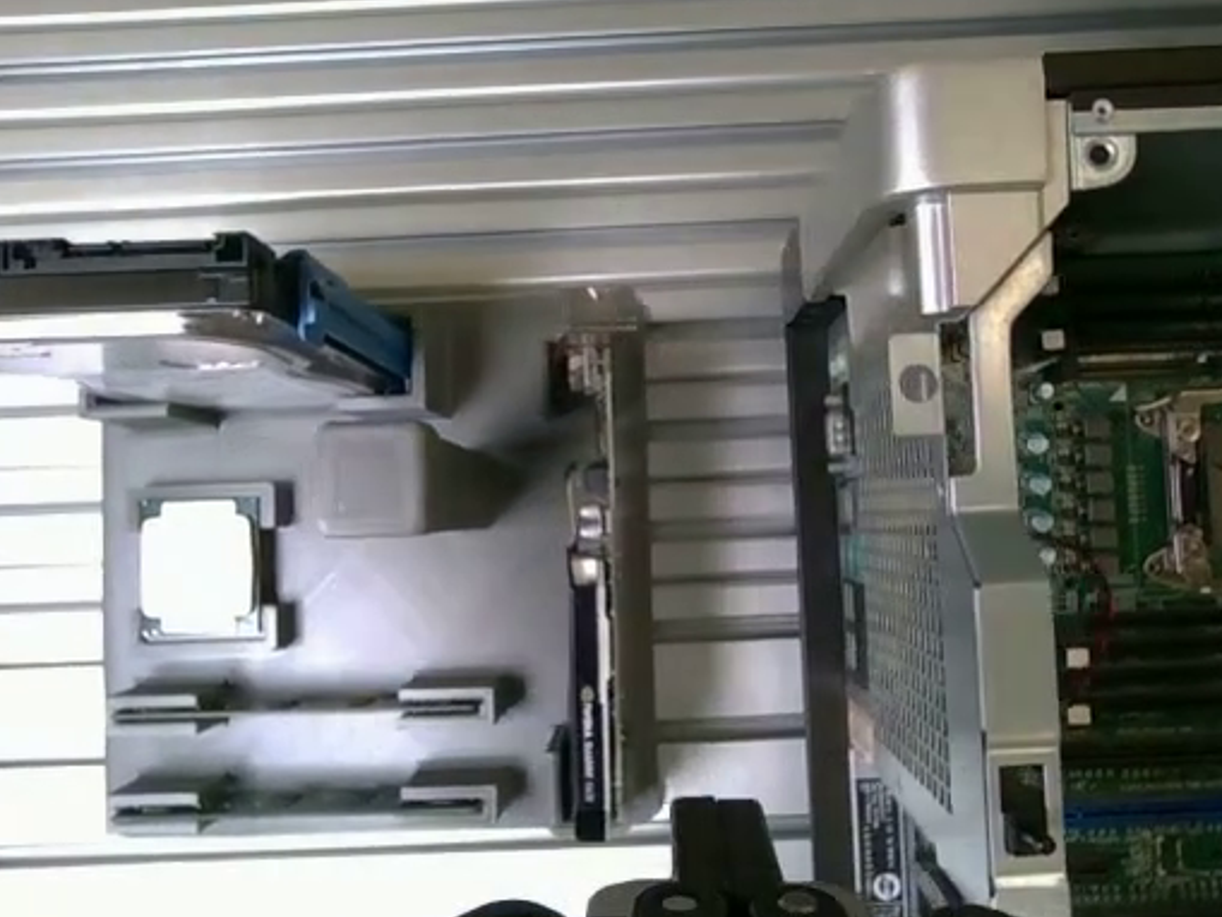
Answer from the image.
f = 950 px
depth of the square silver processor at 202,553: 36.0 centimetres
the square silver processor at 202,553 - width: 4.9 centimetres
